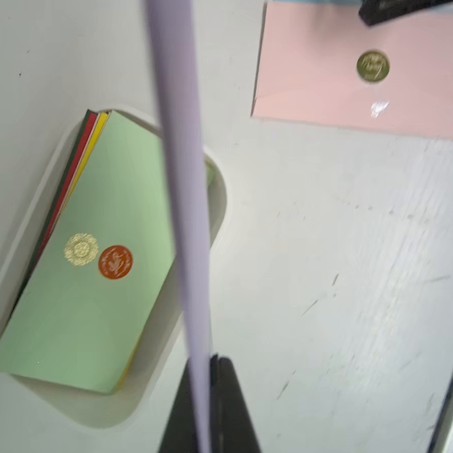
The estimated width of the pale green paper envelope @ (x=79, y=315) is 10.3cm.
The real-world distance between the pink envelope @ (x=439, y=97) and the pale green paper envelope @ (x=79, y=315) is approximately 36.7cm.
